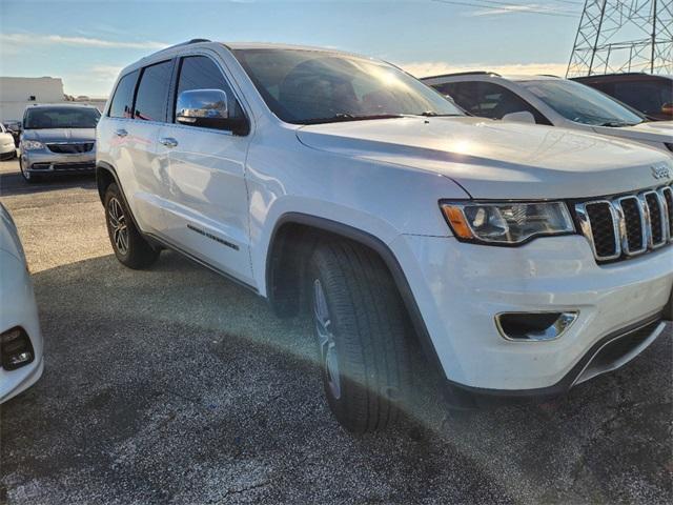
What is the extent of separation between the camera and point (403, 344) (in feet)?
6.91

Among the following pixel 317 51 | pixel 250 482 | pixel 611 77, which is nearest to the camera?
pixel 250 482

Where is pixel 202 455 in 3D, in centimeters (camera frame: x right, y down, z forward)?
(-58, 87, 229)

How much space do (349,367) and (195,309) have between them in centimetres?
205

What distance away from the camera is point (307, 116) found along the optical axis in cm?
276

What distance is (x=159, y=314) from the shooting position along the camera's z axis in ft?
12.6

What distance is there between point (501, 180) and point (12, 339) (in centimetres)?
209

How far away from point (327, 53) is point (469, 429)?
8.12 ft

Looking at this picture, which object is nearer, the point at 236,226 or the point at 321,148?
the point at 321,148

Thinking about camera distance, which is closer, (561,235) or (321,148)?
(561,235)

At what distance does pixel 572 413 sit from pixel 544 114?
381cm

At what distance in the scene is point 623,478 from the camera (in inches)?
82.5

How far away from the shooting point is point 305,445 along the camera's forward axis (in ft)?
7.68

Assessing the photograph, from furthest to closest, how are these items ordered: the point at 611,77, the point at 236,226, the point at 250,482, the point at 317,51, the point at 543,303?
1. the point at 611,77
2. the point at 317,51
3. the point at 236,226
4. the point at 250,482
5. the point at 543,303

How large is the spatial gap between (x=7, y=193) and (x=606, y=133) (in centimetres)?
1021

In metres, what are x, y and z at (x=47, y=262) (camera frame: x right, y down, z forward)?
(-2.85, 0.10, 5.25)

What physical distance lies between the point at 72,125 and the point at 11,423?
1068cm

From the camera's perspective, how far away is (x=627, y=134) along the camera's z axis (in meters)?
5.05

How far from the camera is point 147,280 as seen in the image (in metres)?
4.58

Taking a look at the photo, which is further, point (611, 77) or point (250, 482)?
point (611, 77)

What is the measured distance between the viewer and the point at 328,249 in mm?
2299

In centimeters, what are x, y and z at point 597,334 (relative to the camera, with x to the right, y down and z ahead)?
(91, 28, 185)

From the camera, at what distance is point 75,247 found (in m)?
5.81
